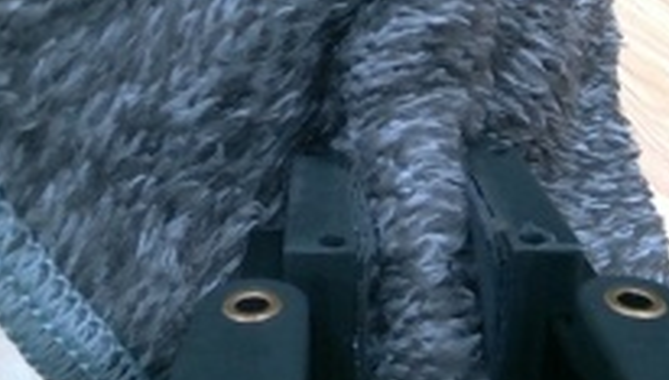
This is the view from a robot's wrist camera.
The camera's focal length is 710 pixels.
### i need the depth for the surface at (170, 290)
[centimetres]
Roughly 8.8 centimetres from the viewpoint.

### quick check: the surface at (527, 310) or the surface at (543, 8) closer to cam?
The surface at (527, 310) is closer.

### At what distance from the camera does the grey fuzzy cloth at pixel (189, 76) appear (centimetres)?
Close to 8.4 centimetres.

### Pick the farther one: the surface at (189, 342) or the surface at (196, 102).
The surface at (196, 102), I'd say.

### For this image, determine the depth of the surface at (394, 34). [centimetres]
That's 9.0 centimetres.

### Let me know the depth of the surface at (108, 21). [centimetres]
I'd say 8.1 centimetres.

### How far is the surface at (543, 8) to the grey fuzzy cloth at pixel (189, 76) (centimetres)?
~5.0 centimetres

